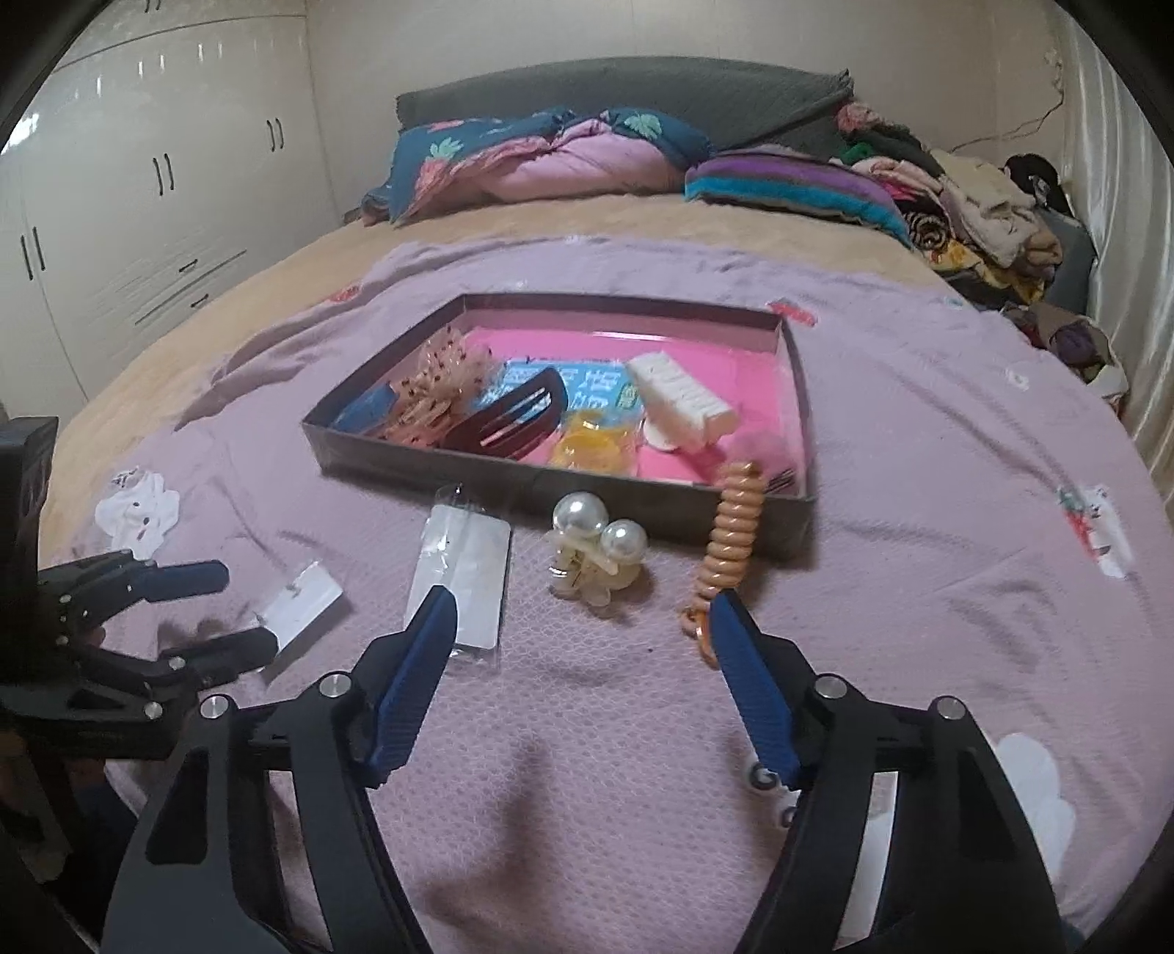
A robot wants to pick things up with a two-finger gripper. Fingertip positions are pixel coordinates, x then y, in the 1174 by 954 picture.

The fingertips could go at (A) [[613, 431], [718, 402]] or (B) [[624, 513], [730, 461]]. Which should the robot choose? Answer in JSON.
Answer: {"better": "A", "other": "finger_hits_object"}

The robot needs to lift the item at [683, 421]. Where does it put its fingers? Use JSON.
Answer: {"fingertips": [[661, 476], [759, 437]]}

